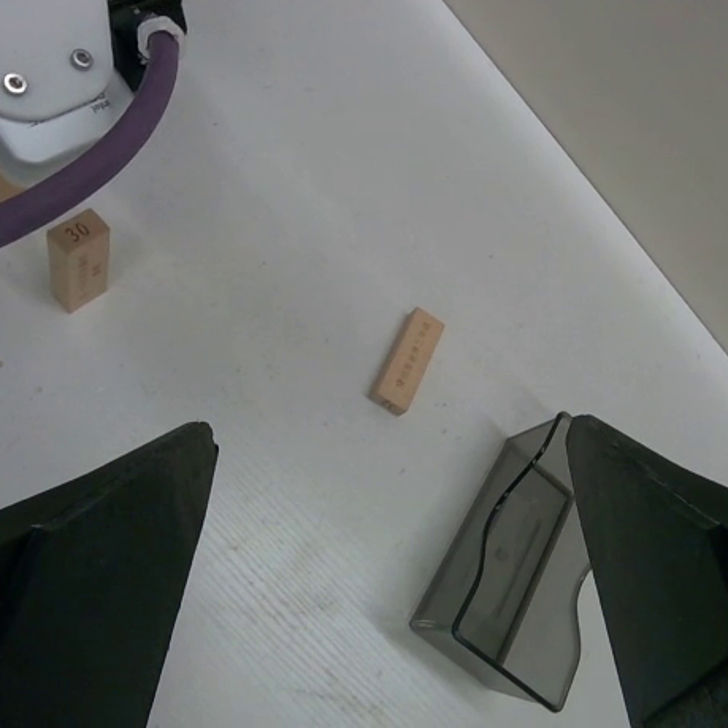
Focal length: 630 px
<question>If an object at the centre and the translucent dark grey container at (513, 636) were listed from right to left, would the translucent dark grey container at (513, 636) be listed after or before the centre object?</question>
<answer>Before</answer>
<question>Moving sideways, through which edge could the translucent dark grey container at (513, 636) leave the frame only after the longer trip: left or right?</question>
<answer>Left</answer>
